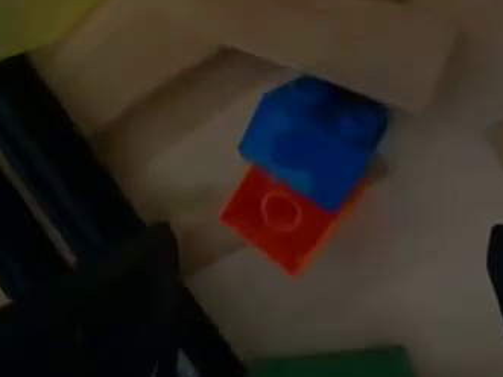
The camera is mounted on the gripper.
Question: i need the depth for the red brick at (284, 221)
Roughly is fine.
Answer: 15 centimetres

Question: i need the depth for the long tan block at (322, 23)
Roughly is fine.
Answer: 13 centimetres

Question: i need the depth for the blue brick at (315, 136)
Roughly is fine.
Answer: 13 centimetres

Question: Give me the in-plane correction for aiming the gripper at the long tan block at (322, 23). Roughly is fine.
Answer: 0 centimetres to the left and 5 centimetres up

Question: To aim straight at the blue brick at (315, 136), how far up or down in the gripper frame should the gripper travel? Roughly is fine.
Answer: 2 centimetres up

